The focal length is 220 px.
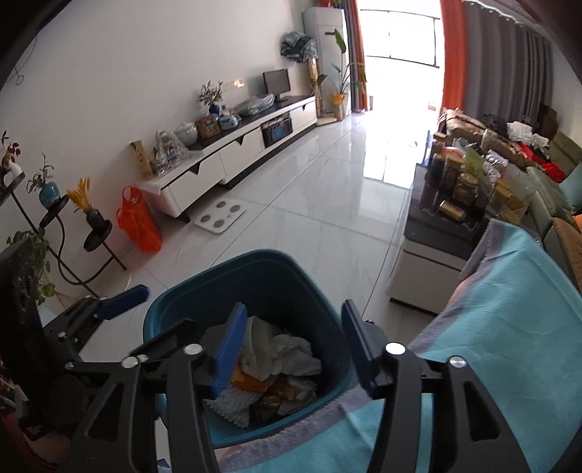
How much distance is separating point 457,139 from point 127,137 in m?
2.27

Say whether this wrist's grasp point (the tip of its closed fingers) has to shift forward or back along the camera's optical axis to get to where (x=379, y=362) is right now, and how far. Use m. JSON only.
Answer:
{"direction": "back", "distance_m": 0.059}

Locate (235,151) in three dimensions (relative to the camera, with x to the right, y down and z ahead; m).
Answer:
(-0.444, -0.776, 1.543)

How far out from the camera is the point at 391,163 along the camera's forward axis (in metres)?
1.74

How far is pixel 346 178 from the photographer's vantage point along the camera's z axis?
1608 millimetres

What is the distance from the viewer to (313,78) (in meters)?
2.25

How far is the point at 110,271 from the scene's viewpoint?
4.021 feet

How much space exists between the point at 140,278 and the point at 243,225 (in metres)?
0.74

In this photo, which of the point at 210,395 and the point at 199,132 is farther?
the point at 199,132

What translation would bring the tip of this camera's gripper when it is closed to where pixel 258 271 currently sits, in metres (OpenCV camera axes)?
(-0.044, -0.014, 0.144)

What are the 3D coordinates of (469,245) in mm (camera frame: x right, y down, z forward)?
(567, -24, 554)

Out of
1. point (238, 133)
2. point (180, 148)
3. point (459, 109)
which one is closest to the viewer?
point (180, 148)

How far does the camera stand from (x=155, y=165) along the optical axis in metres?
1.21

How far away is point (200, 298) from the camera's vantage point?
0.27 metres

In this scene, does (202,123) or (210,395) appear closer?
(210,395)

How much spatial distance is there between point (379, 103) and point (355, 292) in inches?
136.31

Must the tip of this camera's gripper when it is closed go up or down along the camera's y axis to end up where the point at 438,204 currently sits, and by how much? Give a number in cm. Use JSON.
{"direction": "up", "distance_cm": 21.8}

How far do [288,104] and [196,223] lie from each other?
1.57m

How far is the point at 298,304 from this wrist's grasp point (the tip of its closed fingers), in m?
0.15

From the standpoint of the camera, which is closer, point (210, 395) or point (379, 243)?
point (210, 395)

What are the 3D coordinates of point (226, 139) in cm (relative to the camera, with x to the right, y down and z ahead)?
(-48.4, -82.5, 142.9)

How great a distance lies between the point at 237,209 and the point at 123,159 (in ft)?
3.05

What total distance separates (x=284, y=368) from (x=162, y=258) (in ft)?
4.13

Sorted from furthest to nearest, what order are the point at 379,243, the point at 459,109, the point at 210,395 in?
1. the point at 459,109
2. the point at 379,243
3. the point at 210,395

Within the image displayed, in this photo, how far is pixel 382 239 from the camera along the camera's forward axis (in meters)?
1.16

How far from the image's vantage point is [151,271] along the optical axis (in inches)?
46.39

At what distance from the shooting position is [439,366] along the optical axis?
66 mm
